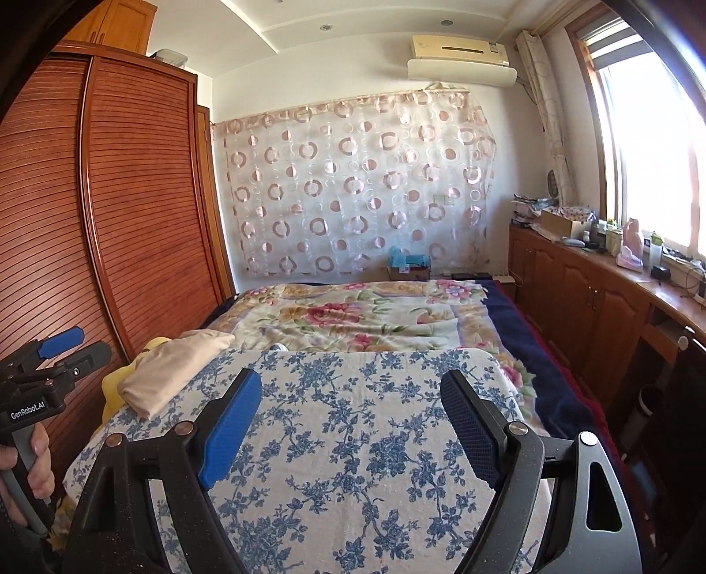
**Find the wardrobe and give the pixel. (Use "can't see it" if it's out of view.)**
(x=132, y=212)

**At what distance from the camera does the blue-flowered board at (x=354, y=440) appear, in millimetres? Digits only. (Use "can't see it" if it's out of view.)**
270

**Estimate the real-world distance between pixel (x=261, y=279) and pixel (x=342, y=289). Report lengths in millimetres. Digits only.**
1138

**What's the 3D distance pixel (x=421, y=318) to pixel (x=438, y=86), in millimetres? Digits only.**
1833

